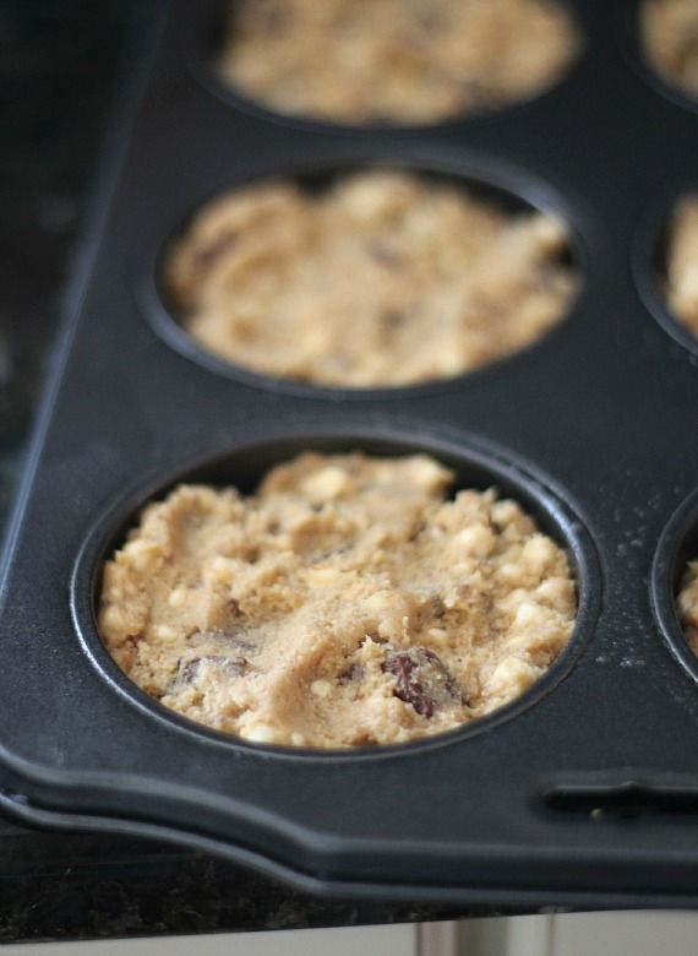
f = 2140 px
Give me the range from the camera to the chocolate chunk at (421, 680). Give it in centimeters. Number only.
28.4
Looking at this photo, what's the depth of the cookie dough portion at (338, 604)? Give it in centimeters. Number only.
29.6
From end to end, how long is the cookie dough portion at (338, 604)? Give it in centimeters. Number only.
6.6
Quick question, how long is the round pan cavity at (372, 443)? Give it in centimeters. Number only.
7.4
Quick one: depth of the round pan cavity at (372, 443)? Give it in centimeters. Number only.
32.0
